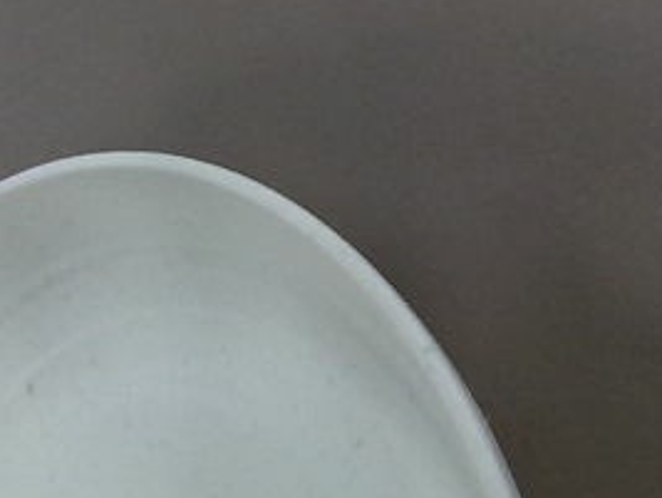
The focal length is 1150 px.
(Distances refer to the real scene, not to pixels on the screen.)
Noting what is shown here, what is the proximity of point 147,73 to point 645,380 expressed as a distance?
0.126 meters

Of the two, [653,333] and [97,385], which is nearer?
[653,333]

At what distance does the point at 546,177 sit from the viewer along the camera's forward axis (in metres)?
0.209

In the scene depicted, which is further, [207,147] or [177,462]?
[207,147]

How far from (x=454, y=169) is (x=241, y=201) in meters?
0.043

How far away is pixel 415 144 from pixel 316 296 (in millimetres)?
39

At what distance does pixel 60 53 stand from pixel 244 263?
0.086 m

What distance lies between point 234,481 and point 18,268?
0.058 m

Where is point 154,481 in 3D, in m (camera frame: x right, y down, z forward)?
(-0.033, 0.044, 0.225)

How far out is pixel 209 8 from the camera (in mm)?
248

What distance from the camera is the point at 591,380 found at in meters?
0.201

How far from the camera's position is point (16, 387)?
0.784 feet

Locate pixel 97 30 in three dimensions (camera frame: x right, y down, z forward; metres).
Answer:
(-0.051, -0.049, 0.261)

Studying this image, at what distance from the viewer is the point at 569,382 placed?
7.97 inches

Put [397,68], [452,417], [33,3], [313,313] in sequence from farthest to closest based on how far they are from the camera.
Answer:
[33,3]
[397,68]
[313,313]
[452,417]

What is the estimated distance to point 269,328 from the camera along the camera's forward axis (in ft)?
0.690

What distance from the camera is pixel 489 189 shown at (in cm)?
21.4

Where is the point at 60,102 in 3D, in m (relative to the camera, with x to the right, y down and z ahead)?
(-0.060, -0.033, 0.264)

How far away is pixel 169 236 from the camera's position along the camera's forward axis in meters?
0.213

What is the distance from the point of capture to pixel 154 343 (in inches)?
8.82

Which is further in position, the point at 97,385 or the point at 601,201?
the point at 97,385

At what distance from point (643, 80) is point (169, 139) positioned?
102mm

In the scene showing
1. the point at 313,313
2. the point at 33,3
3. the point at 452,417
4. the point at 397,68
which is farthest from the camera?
the point at 33,3
